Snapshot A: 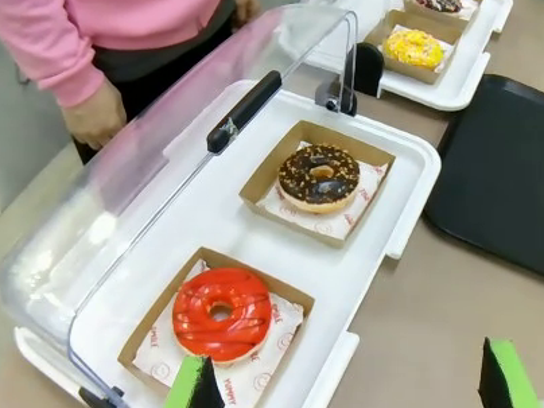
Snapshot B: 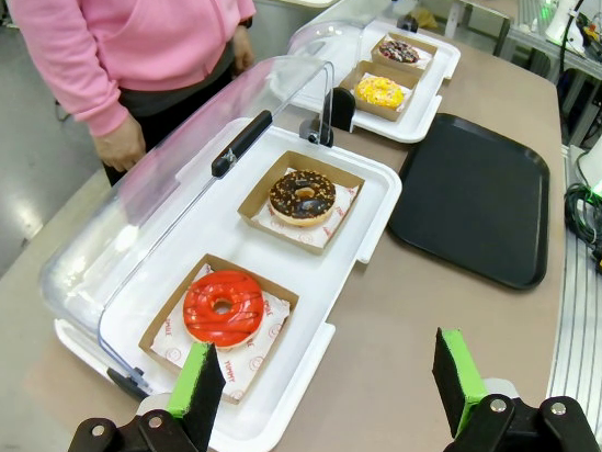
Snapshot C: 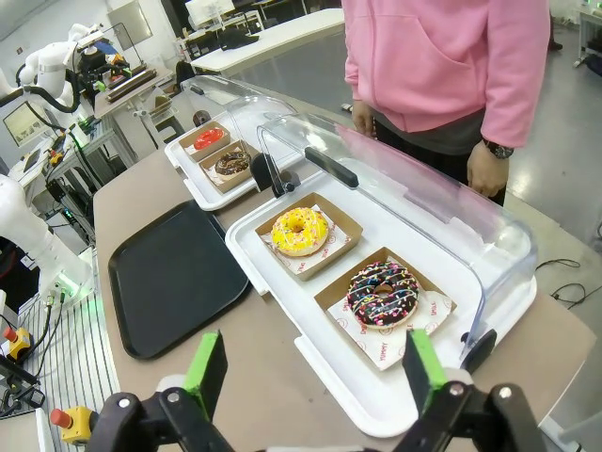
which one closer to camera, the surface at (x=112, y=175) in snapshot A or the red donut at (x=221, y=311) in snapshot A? surface at (x=112, y=175) in snapshot A
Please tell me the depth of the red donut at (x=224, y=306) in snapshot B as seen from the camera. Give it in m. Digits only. 0.442
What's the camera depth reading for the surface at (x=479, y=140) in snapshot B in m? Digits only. 0.705
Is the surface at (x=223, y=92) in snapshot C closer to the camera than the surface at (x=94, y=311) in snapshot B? no
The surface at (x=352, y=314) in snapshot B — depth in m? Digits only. 0.476
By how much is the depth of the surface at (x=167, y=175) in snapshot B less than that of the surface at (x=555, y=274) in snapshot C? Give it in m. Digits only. 0.854
